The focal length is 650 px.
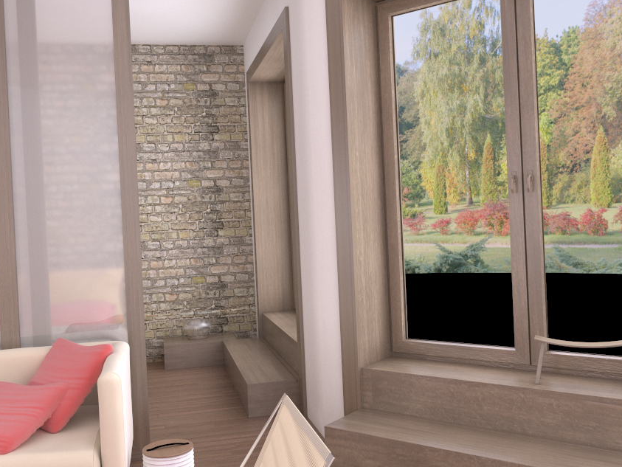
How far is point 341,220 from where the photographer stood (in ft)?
13.0

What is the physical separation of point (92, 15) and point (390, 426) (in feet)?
9.54

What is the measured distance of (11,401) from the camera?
10.1 feet

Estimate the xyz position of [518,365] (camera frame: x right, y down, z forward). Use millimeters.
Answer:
(1179, 751, 3756)

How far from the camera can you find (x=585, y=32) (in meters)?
3.46

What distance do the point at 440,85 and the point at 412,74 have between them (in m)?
0.21

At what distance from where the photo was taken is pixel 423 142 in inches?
159

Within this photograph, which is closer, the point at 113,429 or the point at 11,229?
the point at 113,429

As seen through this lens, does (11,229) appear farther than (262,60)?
No

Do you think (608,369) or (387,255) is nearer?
(608,369)

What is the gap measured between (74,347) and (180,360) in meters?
2.97

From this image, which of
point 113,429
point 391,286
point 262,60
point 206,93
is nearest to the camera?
point 113,429

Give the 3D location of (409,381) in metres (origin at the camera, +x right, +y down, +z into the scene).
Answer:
(0.56, 0.85, 3.76)

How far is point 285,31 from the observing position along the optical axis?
15.0 ft

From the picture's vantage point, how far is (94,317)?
3.83m

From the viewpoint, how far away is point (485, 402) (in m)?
3.49

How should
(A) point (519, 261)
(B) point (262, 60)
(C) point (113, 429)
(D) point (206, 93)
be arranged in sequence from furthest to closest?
1. (D) point (206, 93)
2. (B) point (262, 60)
3. (A) point (519, 261)
4. (C) point (113, 429)

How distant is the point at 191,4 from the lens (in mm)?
5484

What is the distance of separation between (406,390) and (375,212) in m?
1.10

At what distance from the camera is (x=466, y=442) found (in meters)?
3.29

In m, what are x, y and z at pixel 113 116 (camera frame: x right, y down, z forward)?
(-1.17, -0.69, 3.84)

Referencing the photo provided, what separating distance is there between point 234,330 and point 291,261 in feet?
3.31

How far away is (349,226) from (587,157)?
4.45ft
